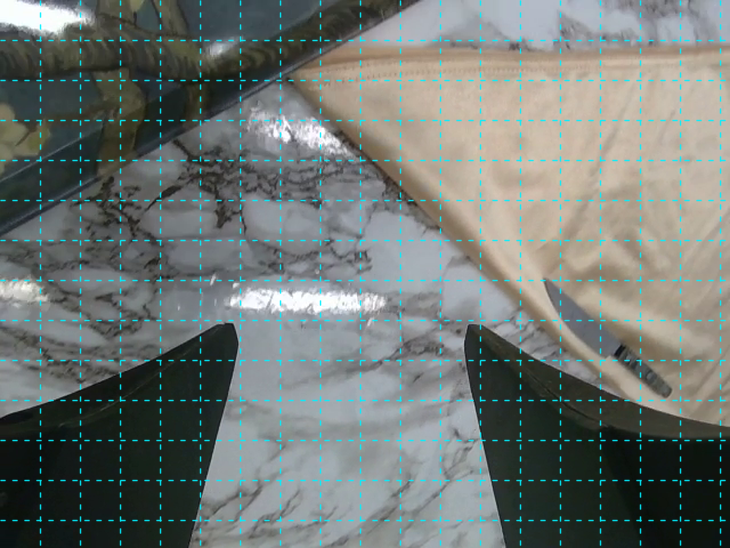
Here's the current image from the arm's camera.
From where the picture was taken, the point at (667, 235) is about 34 cm away.
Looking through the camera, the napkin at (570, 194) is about 27 cm away.
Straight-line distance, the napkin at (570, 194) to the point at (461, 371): 13 cm.
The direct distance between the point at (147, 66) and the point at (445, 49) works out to 13 cm.
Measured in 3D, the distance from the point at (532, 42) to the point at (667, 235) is 20 cm.
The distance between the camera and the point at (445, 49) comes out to 20 cm.
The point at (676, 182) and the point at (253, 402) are 32 cm apart.
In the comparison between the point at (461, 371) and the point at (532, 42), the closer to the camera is the point at (532, 42).
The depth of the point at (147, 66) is 15 cm.
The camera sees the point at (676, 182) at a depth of 32 cm.
